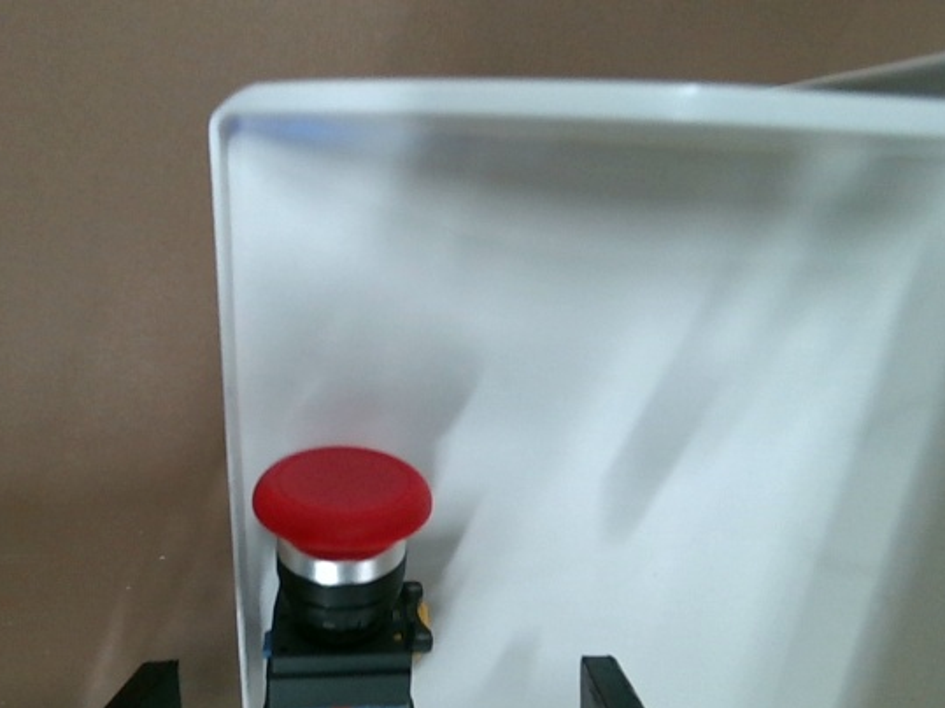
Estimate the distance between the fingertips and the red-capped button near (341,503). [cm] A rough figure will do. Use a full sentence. The separation between the fingertips and the red-capped button near (341,503) measures 4 cm.
